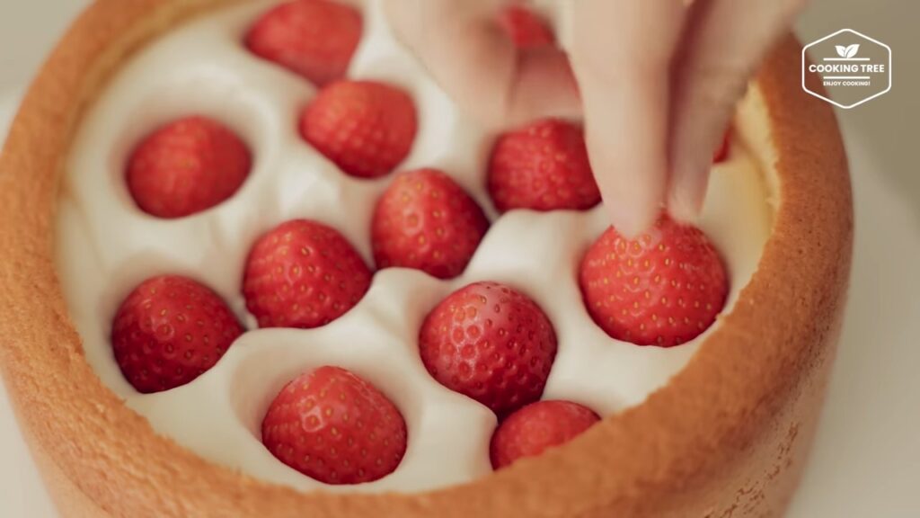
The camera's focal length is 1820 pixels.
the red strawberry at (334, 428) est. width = 2.8 cm
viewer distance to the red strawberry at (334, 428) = 36.1 cm
